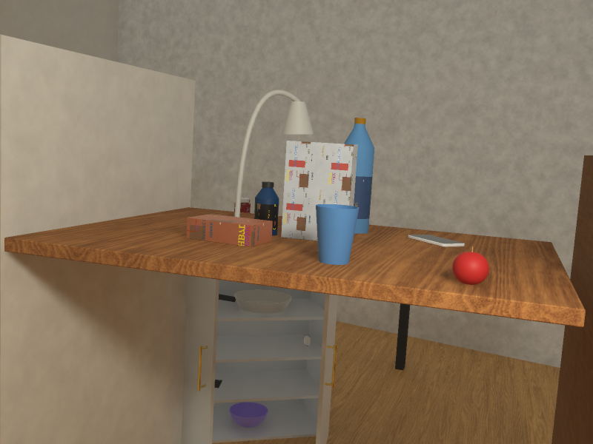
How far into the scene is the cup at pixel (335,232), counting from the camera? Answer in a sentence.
That's 126cm.

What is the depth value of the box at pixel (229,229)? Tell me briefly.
144cm.

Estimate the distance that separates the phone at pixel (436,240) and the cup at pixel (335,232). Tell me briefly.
Somewhere around 47cm.

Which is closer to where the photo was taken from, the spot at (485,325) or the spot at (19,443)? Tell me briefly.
the spot at (19,443)

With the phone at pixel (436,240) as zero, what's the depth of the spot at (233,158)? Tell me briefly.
Around 303cm deeper.

